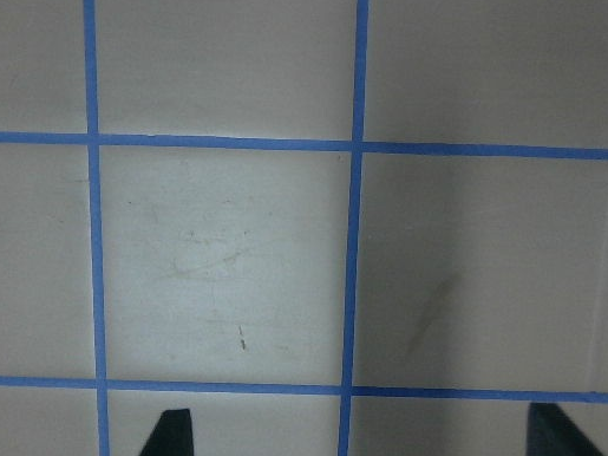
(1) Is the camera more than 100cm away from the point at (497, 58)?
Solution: No
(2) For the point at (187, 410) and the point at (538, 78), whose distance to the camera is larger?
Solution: That's the point at (538, 78).
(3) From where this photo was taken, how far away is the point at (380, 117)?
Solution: Roughly 49.0cm.
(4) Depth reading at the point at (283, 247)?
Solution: 51.3cm, roughly.
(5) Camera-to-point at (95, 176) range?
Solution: It's about 50.3cm away.
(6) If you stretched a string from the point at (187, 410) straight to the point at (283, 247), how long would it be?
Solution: Around 36.8cm.
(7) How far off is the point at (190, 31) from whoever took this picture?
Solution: Estimated at 47.9cm.
